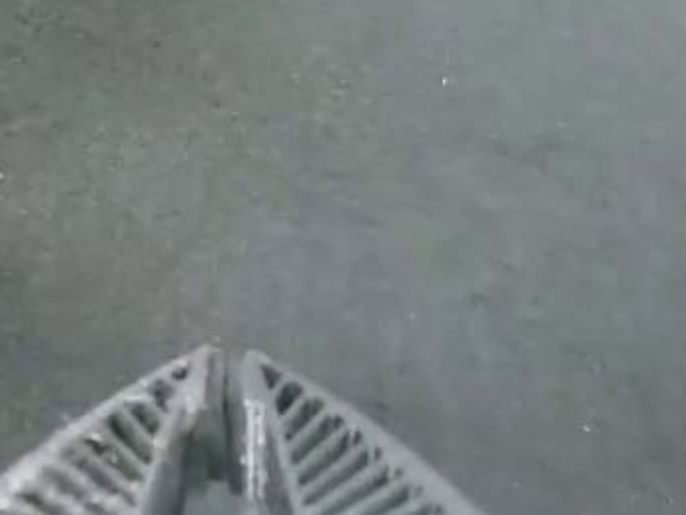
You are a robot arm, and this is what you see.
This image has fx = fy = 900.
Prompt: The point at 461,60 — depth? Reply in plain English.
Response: It's about 24.5 centimeters away.

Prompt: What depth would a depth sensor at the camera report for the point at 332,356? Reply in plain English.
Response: The point at 332,356 sits about 19.8 centimeters away.

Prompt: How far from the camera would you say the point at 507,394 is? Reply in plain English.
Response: About 20.4 centimeters.

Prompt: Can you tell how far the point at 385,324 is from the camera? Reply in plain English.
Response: About 20.4 centimeters from the camera.

